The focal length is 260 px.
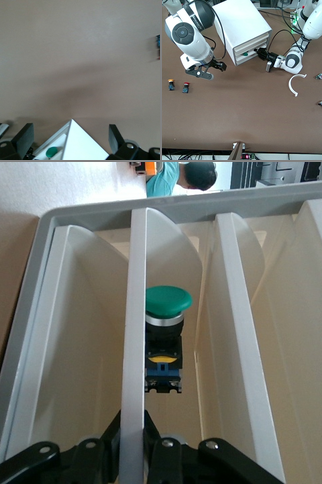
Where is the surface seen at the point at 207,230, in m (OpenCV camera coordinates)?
(0.039, -0.079, 0.225)

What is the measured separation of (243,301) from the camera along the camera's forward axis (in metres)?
0.171

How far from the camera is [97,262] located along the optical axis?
0.239 m

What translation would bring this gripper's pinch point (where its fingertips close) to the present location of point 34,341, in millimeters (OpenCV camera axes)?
(-64, -52, 0)

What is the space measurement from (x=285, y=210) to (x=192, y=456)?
0.200 metres

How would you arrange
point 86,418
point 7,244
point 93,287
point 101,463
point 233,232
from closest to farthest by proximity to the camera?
point 101,463 → point 7,244 → point 233,232 → point 86,418 → point 93,287

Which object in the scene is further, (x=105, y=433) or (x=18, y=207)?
(x=18, y=207)

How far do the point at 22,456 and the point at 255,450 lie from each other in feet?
0.357

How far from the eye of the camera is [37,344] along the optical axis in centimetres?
16.2

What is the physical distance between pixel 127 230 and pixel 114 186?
37.2cm

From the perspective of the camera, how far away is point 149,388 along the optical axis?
0.627 ft

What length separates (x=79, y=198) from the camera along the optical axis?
31.2cm

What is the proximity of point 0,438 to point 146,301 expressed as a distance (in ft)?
0.376

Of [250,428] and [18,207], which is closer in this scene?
[250,428]

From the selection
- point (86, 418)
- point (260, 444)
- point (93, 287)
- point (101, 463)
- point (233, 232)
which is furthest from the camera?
point (93, 287)

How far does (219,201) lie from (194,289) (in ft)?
0.290

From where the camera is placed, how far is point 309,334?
0.647ft

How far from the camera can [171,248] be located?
229 millimetres

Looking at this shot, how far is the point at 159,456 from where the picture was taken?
103 millimetres

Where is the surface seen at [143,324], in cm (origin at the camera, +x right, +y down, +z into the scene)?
(-1.1, 0.1, 16.0)

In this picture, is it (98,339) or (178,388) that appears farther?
(98,339)

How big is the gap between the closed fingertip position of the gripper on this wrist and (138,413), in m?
0.036

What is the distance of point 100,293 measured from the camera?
275 millimetres

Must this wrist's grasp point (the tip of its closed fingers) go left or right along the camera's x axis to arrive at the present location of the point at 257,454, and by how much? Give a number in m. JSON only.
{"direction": "right", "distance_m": 0.065}

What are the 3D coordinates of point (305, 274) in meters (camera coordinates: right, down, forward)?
(0.110, -0.037, 0.201)

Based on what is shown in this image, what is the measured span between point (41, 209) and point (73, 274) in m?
0.062

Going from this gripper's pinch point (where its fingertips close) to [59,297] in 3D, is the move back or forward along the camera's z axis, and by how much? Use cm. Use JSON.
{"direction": "forward", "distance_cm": 2.5}
